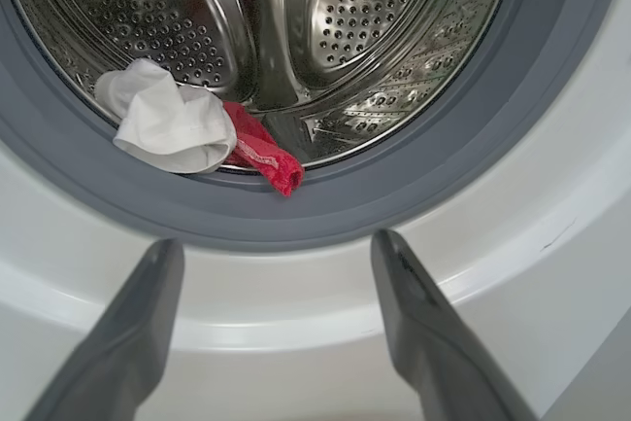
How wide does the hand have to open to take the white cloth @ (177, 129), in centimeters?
To fit around the white cloth @ (177, 129), the fingers should spread 5.1 cm.
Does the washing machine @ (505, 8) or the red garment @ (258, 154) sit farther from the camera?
Comparing the washing machine @ (505, 8) with the red garment @ (258, 154), the object at greater depth is the red garment.
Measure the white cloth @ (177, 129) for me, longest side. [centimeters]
The real-world length of the white cloth @ (177, 129) comes to approximately 9.6 cm.
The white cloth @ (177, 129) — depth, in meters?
Relative to the camera, the white cloth @ (177, 129) sits at a depth of 0.297 m.
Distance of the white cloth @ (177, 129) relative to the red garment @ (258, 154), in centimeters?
A straight line from the red garment @ (258, 154) to the white cloth @ (177, 129) would be 5.5 cm long.
